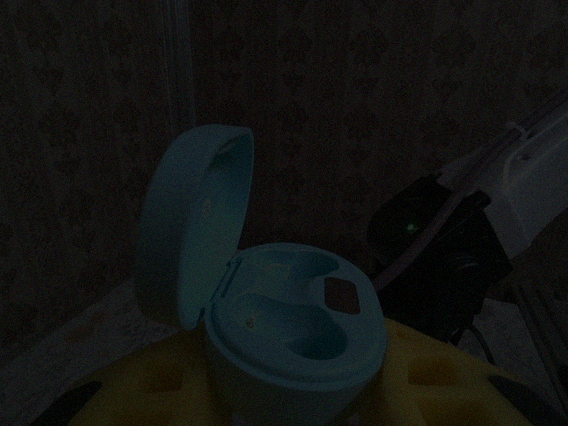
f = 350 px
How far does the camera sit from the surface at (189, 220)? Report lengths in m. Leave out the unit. 0.061
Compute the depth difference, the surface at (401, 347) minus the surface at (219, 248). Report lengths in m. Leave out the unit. -0.028
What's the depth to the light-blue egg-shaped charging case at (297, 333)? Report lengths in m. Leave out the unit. 0.079
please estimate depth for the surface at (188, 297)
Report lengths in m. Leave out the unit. 0.076
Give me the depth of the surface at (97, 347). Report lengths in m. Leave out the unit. 0.500
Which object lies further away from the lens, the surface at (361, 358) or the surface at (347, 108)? surface at (347, 108)
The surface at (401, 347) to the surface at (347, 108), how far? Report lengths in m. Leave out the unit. 0.645
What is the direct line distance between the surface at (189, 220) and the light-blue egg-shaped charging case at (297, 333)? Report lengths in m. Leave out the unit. 0.037
